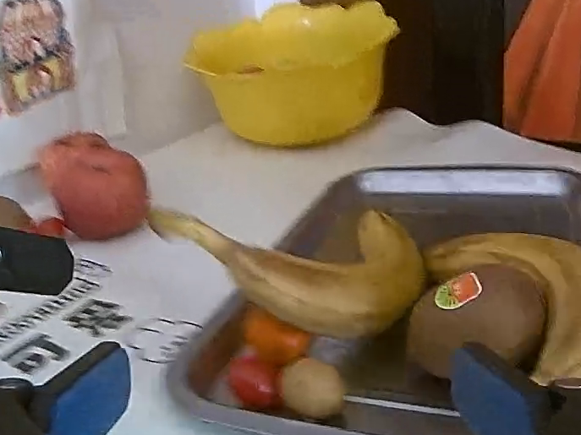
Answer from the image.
> From this vantage point, how far off is the metal tray near [463, 181], in inches?
18.7 inches.
> I'm about to grab the apple near [99, 185]. How wide is it, in inches?
2.9 inches.
